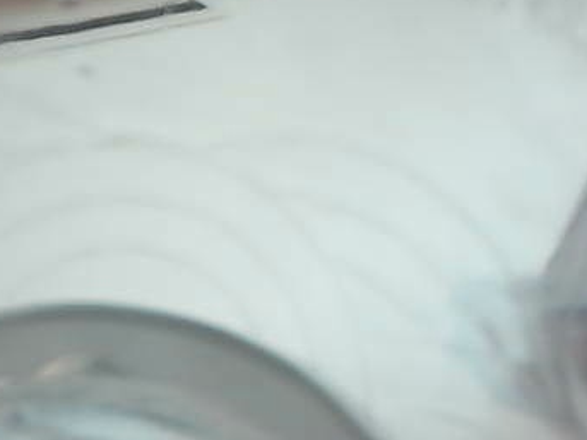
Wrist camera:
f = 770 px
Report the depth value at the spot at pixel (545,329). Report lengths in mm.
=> 307
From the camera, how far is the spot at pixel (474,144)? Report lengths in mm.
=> 426
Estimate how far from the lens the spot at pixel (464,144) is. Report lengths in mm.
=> 423
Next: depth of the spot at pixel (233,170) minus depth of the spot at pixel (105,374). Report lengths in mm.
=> 115
